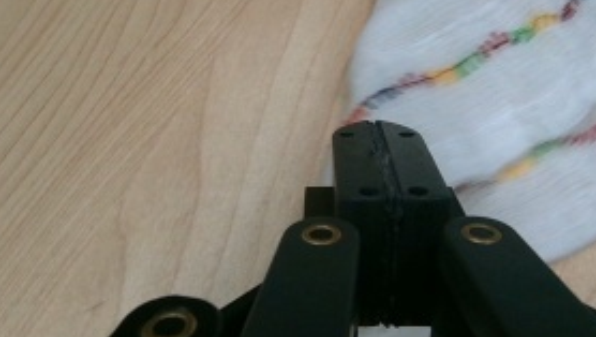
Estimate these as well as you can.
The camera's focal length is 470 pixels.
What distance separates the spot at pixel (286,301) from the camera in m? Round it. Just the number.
0.06
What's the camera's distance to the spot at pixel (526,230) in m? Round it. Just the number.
0.12
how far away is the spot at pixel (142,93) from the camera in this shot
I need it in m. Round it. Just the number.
0.16
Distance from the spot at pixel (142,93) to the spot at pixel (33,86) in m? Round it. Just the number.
0.04
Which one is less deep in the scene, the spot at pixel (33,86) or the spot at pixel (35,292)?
spot at pixel (35,292)
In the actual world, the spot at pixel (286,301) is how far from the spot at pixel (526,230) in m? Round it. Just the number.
0.08
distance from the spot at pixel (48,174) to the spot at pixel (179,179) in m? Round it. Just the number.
0.04
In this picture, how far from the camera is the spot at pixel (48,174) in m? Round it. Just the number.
0.15
